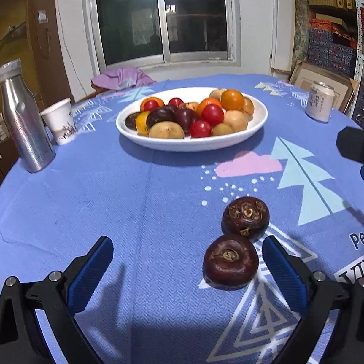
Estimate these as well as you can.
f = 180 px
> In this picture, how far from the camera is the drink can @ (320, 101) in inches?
11.2 in
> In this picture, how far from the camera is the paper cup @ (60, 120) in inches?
11.4 in
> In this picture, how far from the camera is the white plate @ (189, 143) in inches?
7.9 in
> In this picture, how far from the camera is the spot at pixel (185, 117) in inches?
9.7 in
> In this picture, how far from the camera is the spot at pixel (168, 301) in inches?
4.5 in
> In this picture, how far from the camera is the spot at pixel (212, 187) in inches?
7.7 in
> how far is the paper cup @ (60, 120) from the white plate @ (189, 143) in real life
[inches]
11.1 in
